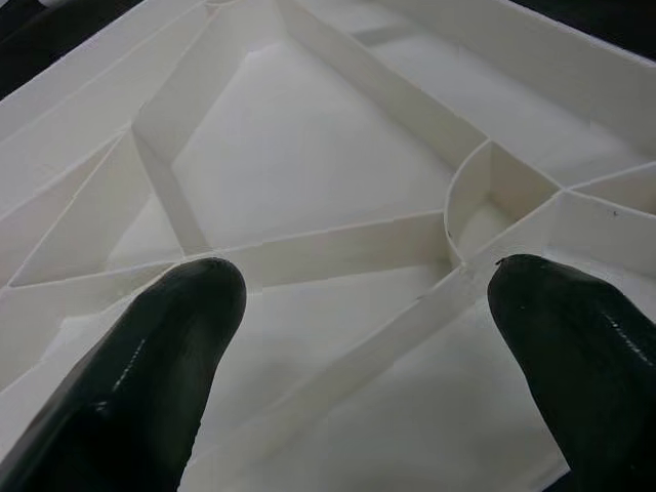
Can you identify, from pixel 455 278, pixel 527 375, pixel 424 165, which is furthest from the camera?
pixel 424 165

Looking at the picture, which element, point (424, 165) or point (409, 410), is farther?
point (424, 165)

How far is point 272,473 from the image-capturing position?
130 mm

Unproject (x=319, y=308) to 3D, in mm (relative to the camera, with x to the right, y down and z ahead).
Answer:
(-5, 24, 158)

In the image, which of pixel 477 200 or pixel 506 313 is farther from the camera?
pixel 477 200

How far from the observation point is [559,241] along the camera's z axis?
0.132m

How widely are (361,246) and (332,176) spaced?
60 millimetres

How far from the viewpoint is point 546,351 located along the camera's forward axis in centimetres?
7.6

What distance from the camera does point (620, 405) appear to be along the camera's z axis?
0.059 metres

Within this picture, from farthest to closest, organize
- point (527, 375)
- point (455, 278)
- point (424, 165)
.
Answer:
point (424, 165) → point (455, 278) → point (527, 375)

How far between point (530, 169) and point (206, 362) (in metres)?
0.114

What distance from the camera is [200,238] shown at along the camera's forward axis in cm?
19.6

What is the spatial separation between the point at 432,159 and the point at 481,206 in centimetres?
3.7

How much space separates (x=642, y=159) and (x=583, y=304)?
115 mm

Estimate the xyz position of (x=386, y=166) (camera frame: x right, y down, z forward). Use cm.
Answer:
(2.5, -3.6, 19.1)

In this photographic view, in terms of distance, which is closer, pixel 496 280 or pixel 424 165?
pixel 496 280

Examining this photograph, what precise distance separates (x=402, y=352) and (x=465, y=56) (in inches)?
6.20

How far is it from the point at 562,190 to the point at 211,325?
108mm

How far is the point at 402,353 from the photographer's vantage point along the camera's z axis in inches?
5.32

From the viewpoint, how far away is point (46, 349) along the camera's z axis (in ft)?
0.604

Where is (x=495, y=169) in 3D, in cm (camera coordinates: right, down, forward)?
(6.0, -2.7, 15.1)

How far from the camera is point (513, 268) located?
91mm

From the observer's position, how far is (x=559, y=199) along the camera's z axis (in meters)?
0.125
